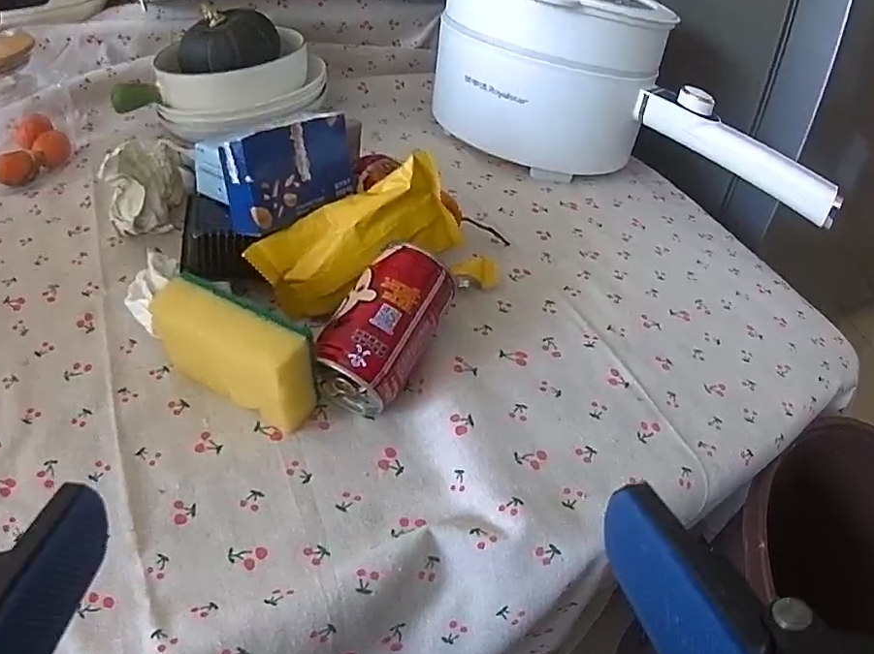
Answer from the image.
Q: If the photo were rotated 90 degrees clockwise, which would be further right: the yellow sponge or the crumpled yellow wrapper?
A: the crumpled yellow wrapper
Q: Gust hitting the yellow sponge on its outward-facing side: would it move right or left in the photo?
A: right
